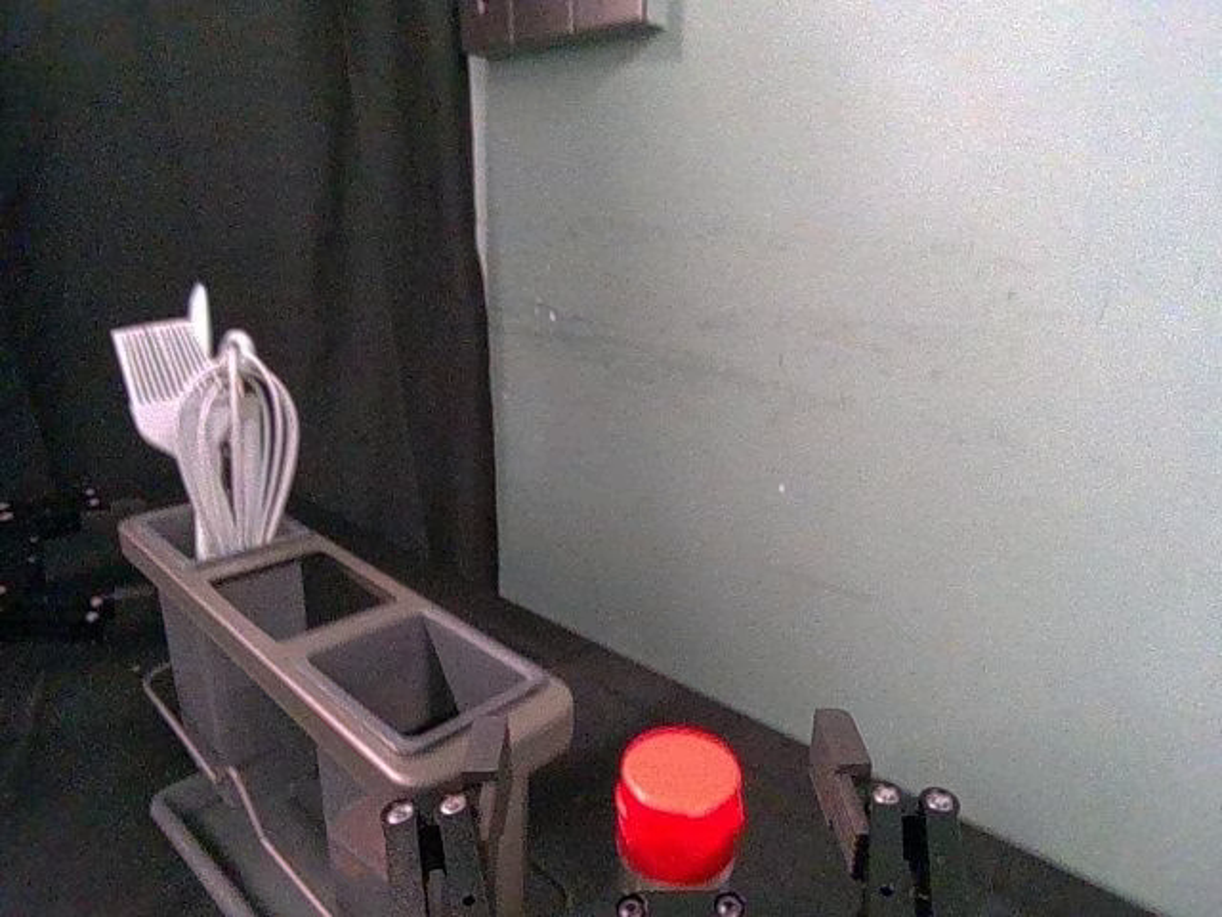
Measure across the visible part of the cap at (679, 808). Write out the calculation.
True size ≈ 3.1 cm
Edge pixels: (615, 808), (745, 808)
Apparent size = 745 − 615 = 130 px
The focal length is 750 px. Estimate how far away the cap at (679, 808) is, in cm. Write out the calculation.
Distance = focal length × true size ÷ apparent size = 750 × 3.1 ÷ 130 = 17.9 cm
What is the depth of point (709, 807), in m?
0.169
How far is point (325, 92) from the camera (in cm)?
82.7
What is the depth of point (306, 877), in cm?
34.0
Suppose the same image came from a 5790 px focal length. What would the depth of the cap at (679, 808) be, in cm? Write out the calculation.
Distance = focal length × true size ÷ apparent size = 5790 × 3.1 ÷ 130 = 138.1 cm
